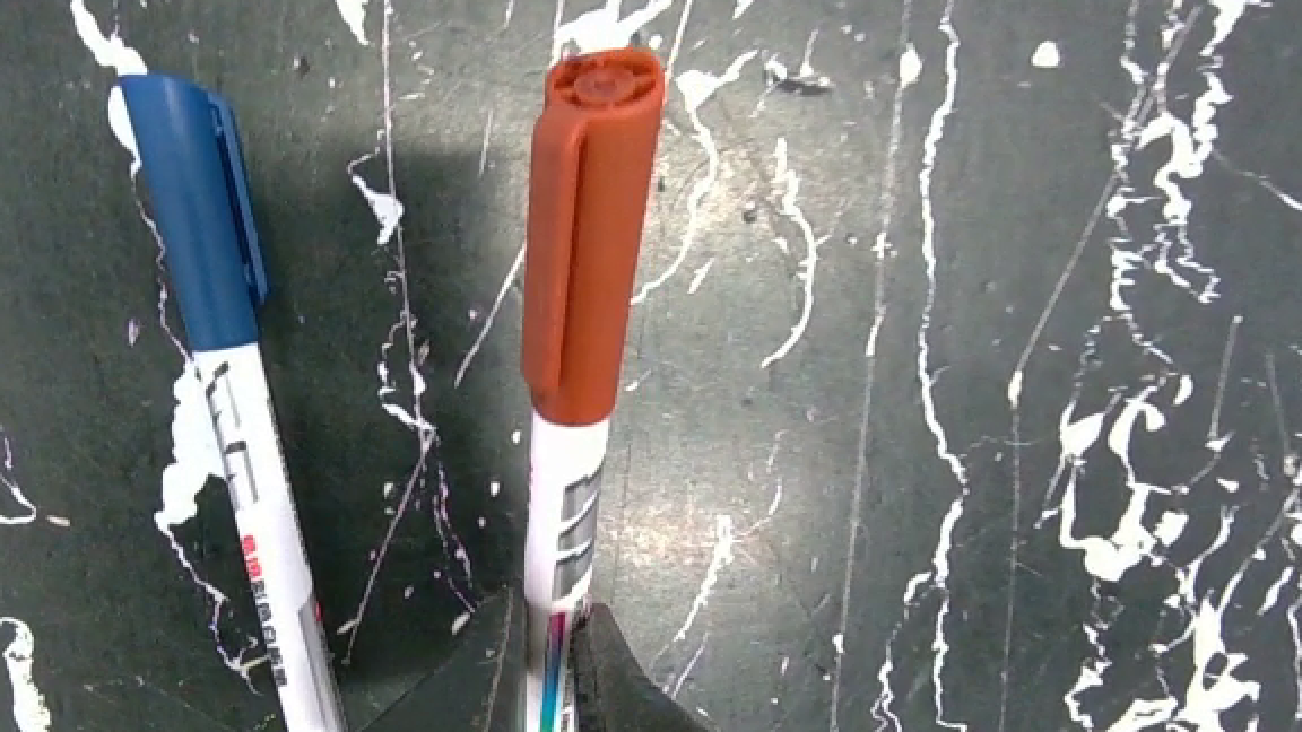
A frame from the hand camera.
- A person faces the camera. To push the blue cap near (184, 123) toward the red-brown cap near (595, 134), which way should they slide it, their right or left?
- Left.
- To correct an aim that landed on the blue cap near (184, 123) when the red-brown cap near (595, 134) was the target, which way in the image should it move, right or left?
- Right.
